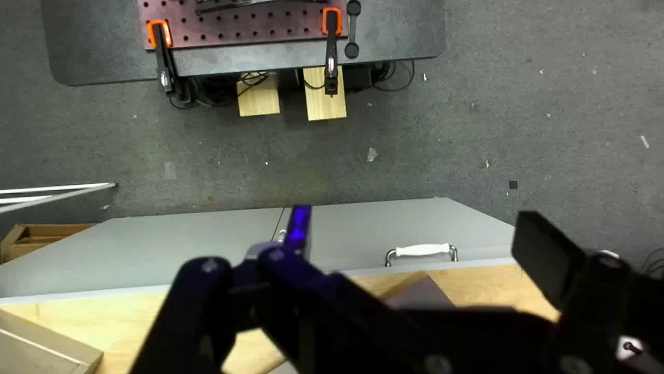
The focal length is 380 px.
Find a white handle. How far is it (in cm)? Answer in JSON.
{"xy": [423, 250], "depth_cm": 69.8}
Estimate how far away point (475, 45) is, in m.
1.587
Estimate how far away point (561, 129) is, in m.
1.633
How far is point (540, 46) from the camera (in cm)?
159.7
